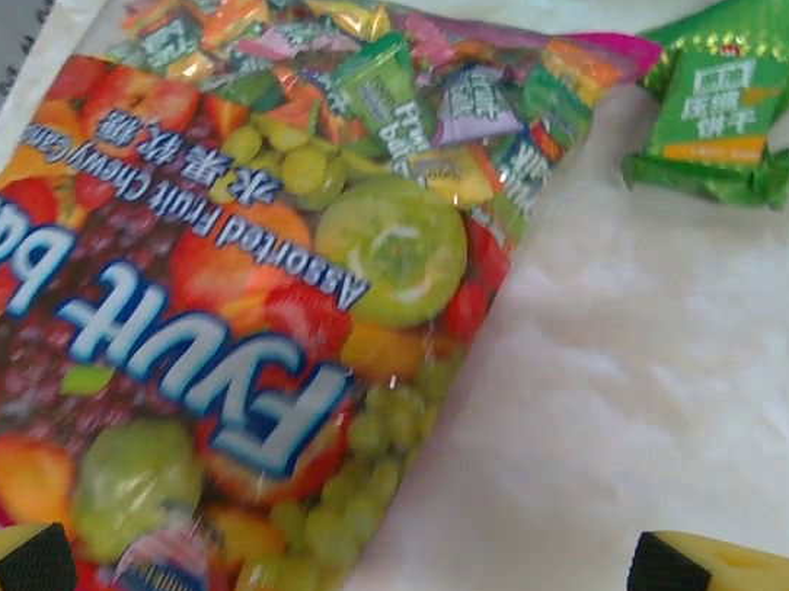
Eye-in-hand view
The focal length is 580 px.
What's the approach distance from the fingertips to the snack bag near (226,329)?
Roughly 2.9 in ahead of the tips.
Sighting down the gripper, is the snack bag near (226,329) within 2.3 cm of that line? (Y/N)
N
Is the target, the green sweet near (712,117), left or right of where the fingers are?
Right, I think.
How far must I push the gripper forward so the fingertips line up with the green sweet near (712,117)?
It's 4.7 in.
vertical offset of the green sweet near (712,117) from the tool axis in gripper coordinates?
Move the gripper 2.3 in up.
